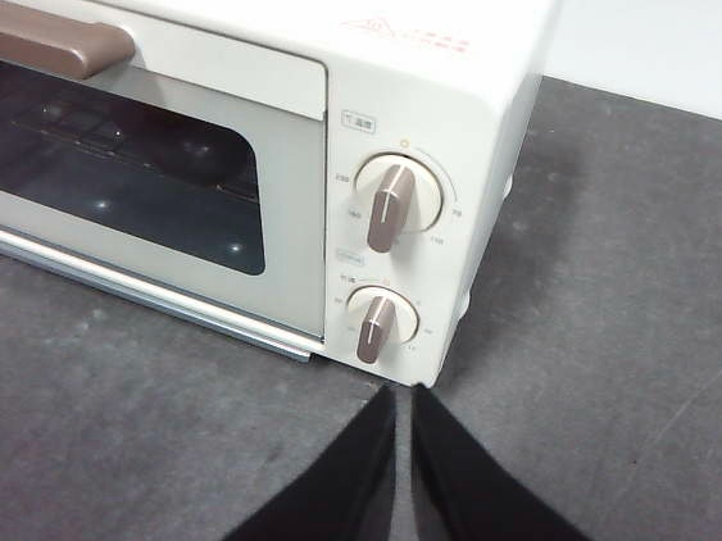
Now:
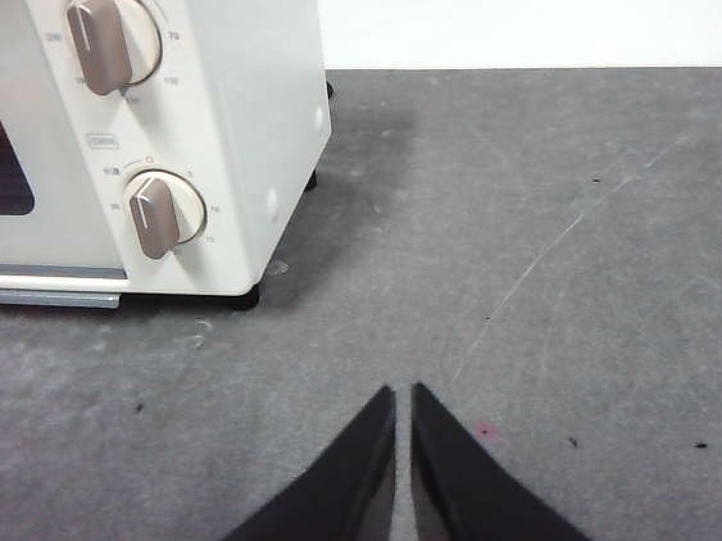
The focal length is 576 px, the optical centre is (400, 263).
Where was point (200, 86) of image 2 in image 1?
[462, 252]
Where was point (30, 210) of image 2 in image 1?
[257, 274]
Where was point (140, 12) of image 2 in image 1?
[433, 186]
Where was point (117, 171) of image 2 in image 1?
[353, 280]
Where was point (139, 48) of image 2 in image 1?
[419, 210]
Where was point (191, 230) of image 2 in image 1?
[399, 338]
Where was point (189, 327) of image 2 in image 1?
[357, 387]
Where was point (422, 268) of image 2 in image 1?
[576, 376]
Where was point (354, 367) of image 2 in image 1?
hidden
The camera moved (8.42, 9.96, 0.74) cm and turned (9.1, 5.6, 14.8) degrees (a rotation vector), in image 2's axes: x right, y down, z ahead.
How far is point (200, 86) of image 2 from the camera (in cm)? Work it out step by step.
Same point in image 1: (462, 252)
Lens distortion: small
Corrected for the turn = (462, 252) rotated by (-9.1, -5.6, -14.8) degrees = (413, 335)
Parallax in y = 335 - 86 = 249 px
Pixels from centre = 335 - 263 = 72 px
Depth = (focal length * move down - pixels from centre * move ahead) / parallax = (576 * 9.96 - 72 * 0.74) / 249 = (5736.96 - 53.28) / 249 = 5683.68 / 249 = 22.8 cm
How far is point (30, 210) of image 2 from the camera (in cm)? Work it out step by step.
Same point in image 1: (257, 274)
Lens distortion: small
Corrected for the turn = (257, 274) rotated by (-9.1, -5.6, -14.8) degrees = (212, 413)
Parallax in y = 413 - 210 = 203 px
Pixels from centre = 413 - 263 = 150 px
Depth = (focal length * move down - pixels from centre * move ahead) / parallax = (576 * 9.96 - 150 * 0.74) / 203 = (5736.96 - 111) / 203 = 5625.96 / 203 = 27.7 cm
